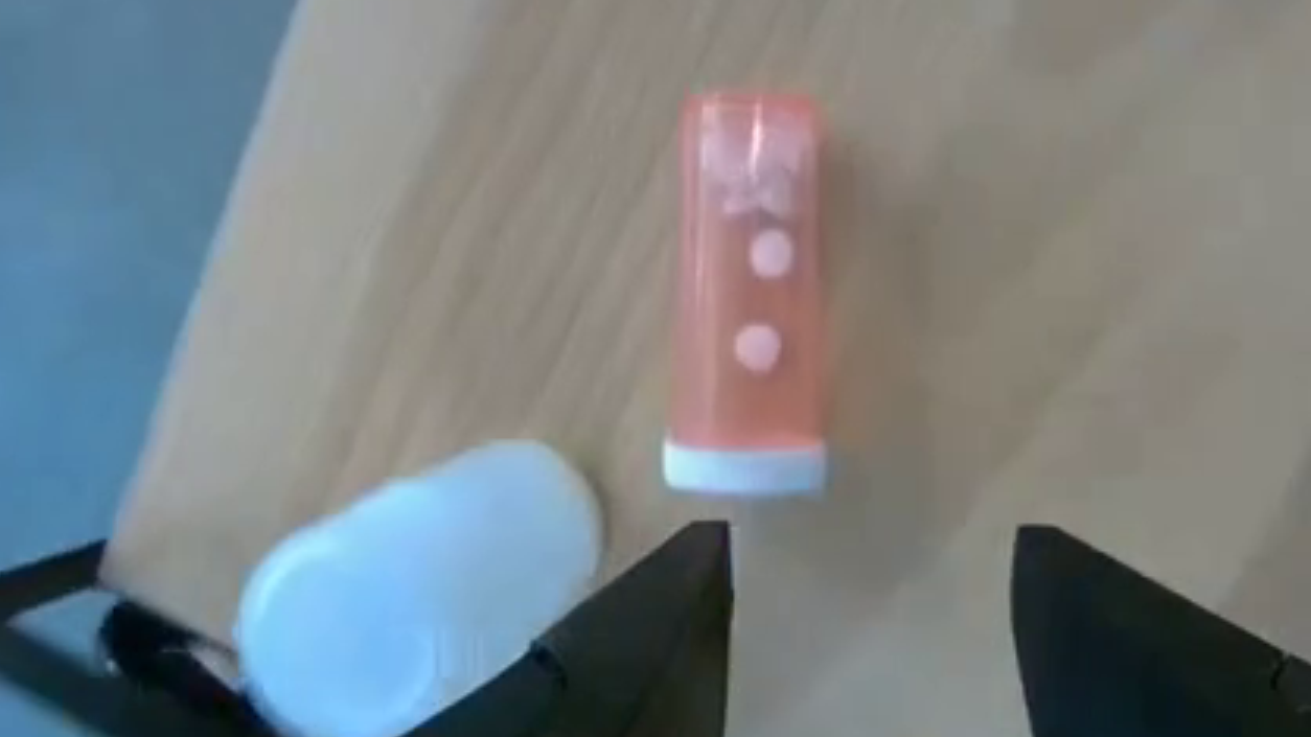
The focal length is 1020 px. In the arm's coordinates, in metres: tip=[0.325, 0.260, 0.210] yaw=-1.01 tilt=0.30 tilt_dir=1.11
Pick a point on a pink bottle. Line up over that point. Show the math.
Pink bottle: at (744, 440)
Spot straight below the gripper: (919, 466)
Error right in the picture ≈ -0.030 m
Error up in the picture ≈ 0.005 m
Picture right, in the arm's axes = (cos(yaw), sin(yaw)) = (cos(-1.01), sin(-1.01)) = (0.532, -0.847)
Picture up, in the arm's axes = (-sin(yaw), cos(yaw)) = (0.847, 0.532)
Move = error right × picture right + error up × picture up = -0.030 × (0.532, -0.847) + 0.005 × (0.847, 0.532) = (-0.012, 0.028) m
Target = tip + move = (0.325, 0.260) + (-0.012, 0.028) = (0.313, 0.288) m
Distance to move = √((-0.012)² + 0.028²) = 0.030 m
Lined up to begin with (within 0.02 m)? 0.030 ≥ 0.02, so no
